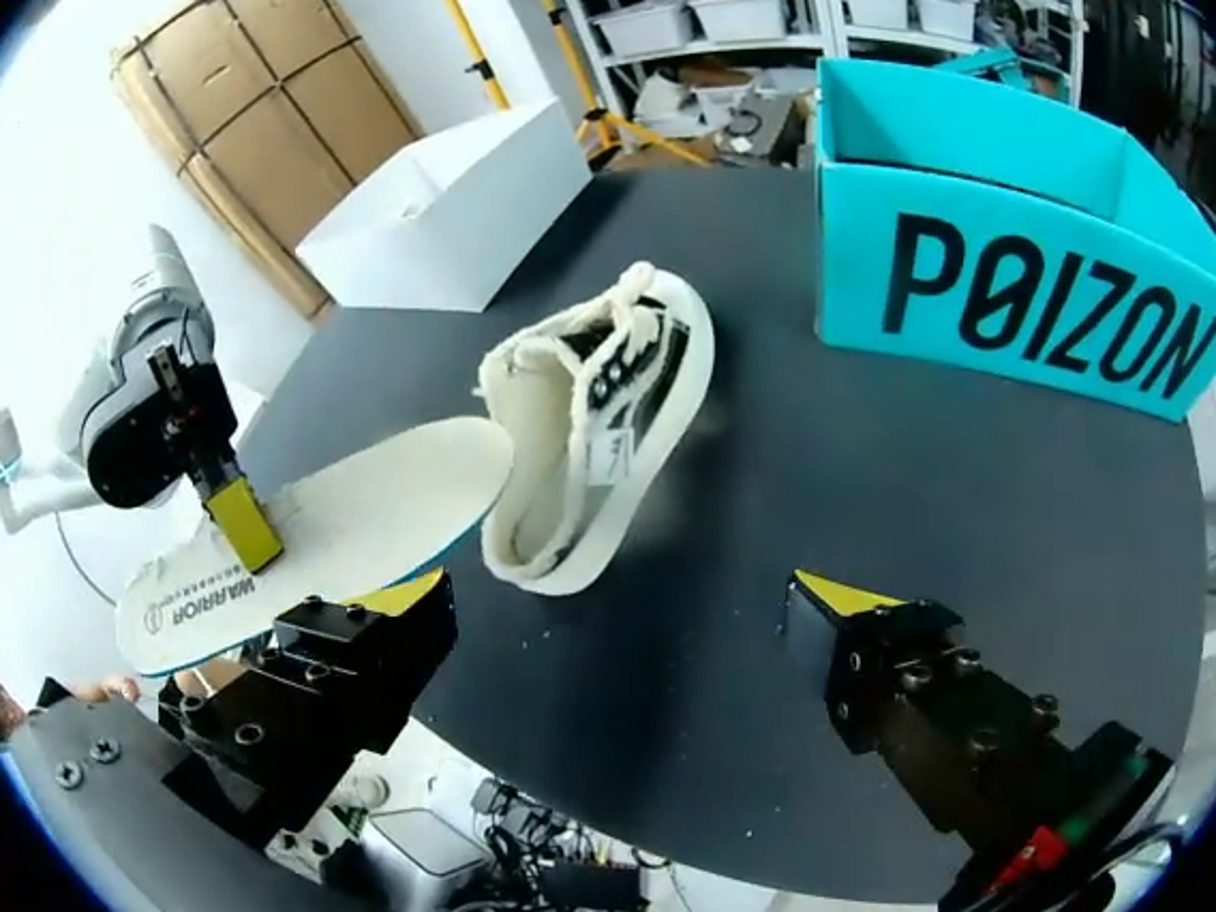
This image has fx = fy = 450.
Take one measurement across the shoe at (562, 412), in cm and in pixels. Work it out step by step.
Physical span ≈ 13.6 cm
Opposite edges: (480, 364), (659, 469)
Apparent span = √((659 − 480)² + (469 − 364)²) = 208 px
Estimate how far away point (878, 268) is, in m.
0.244
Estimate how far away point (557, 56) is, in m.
1.690
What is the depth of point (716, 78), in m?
1.783
